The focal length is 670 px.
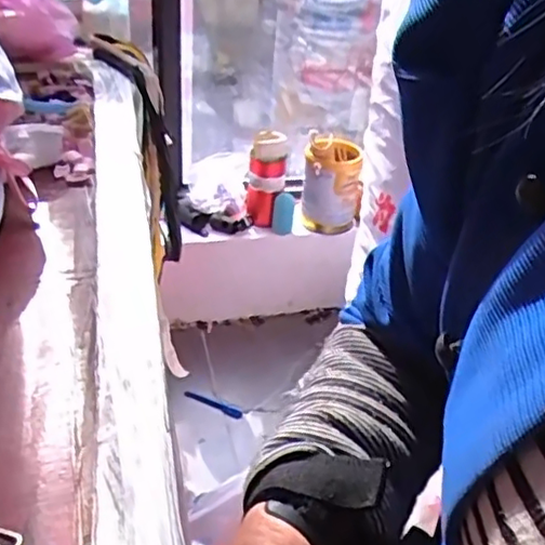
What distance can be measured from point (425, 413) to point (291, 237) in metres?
1.201

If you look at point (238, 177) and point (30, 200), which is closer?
point (30, 200)

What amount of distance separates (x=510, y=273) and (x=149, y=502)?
219 mm

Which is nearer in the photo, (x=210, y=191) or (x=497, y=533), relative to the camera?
(x=497, y=533)

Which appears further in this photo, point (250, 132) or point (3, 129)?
point (250, 132)

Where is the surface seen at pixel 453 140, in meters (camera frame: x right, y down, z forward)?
(0.061, -0.044, 0.221)

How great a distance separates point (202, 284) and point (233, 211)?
179mm

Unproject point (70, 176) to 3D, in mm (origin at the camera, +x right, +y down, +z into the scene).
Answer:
(-193, -92, 646)

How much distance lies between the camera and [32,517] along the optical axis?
34.0 centimetres

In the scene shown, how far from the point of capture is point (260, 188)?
4.864ft

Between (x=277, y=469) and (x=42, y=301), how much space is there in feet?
0.879

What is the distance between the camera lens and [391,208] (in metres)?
1.102

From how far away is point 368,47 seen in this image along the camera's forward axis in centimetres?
187.4

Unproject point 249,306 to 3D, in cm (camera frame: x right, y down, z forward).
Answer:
(-5.4, 8.0, 157.3)

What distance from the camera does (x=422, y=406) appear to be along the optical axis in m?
0.320

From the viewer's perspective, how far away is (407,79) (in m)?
0.230

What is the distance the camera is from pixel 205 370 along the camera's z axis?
1.400 meters

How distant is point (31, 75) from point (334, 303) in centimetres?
100.7

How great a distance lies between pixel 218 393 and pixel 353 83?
95.3 centimetres

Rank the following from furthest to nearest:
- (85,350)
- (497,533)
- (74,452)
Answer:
(85,350)
(74,452)
(497,533)

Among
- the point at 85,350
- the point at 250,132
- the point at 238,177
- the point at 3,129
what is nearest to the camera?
the point at 85,350

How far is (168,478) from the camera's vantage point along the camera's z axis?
34.3 centimetres

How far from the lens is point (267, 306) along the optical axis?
1.592 metres
